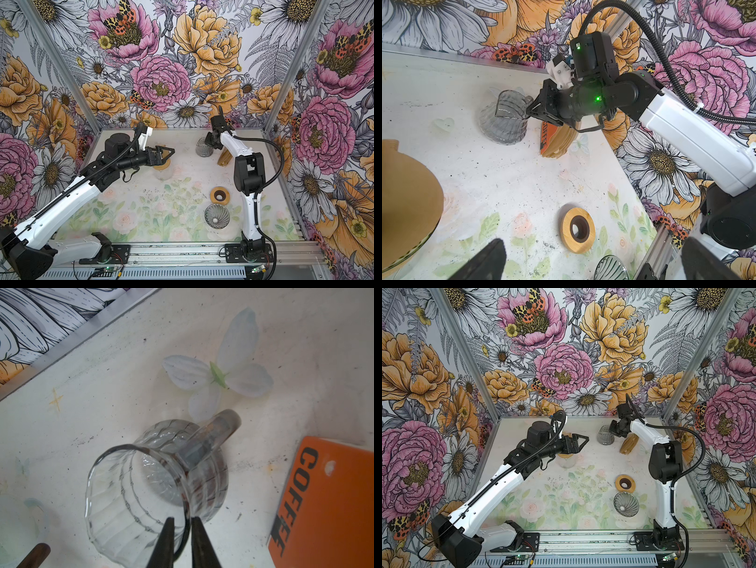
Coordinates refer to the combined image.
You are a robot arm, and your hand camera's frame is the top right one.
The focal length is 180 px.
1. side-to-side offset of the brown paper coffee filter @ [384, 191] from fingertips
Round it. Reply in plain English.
Compared with the fingertips, the brown paper coffee filter @ [384, 191] sits off to the side by 0.20 m left.
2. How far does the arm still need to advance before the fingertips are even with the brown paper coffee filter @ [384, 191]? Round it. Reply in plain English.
The axial distance from the jaws to the brown paper coffee filter @ [384, 191] is 0.08 m.
